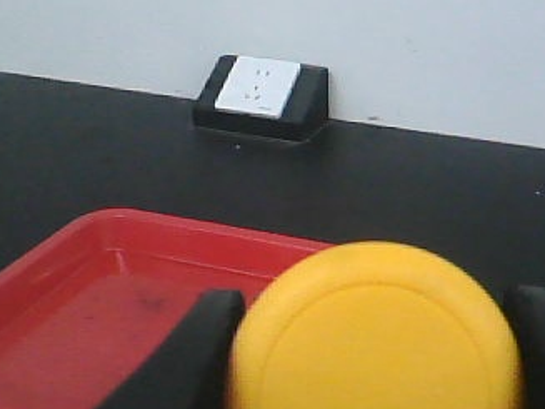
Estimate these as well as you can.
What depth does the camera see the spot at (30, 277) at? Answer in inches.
26.8
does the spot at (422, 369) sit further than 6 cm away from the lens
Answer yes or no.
yes
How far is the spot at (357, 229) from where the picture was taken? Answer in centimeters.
78.4
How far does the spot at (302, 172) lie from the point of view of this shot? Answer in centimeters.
90.4
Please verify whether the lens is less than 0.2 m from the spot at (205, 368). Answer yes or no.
yes
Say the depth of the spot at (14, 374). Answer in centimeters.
60.7
